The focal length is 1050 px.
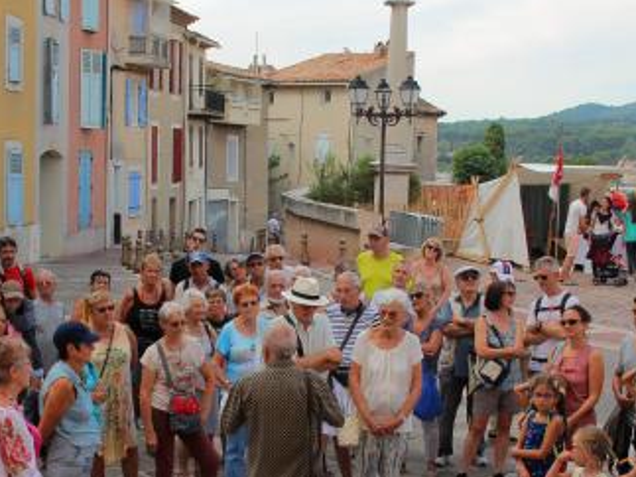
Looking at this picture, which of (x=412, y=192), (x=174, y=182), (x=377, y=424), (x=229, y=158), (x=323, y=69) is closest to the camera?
(x=377, y=424)

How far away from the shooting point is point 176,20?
4063 centimetres

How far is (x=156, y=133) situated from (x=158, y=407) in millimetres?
32593

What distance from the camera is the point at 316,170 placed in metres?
50.1

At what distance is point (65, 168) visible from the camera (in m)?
27.4

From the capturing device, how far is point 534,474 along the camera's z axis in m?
6.47

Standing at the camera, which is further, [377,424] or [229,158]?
[229,158]

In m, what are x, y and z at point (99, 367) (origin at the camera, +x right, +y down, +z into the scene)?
(-1.43, 0.84, 6.84)

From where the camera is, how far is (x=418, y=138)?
200ft

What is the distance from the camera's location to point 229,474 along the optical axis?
24.5 ft

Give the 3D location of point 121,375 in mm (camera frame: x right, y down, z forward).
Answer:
(-1306, 908, 6952)

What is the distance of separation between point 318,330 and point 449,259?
16.4 m

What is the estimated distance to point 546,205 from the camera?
24101 millimetres

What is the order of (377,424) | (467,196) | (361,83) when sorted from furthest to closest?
1. (467,196)
2. (361,83)
3. (377,424)

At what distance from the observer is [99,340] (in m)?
6.65

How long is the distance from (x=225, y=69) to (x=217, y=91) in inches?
168

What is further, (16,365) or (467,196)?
(467,196)

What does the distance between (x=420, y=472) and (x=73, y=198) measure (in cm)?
2103

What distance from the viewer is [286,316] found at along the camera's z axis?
749cm

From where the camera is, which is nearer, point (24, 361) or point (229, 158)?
point (24, 361)

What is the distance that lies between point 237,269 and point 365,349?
11.2ft

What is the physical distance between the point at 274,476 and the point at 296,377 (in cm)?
54

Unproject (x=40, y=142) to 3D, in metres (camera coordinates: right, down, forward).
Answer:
(-6.73, -2.32, 25.36)
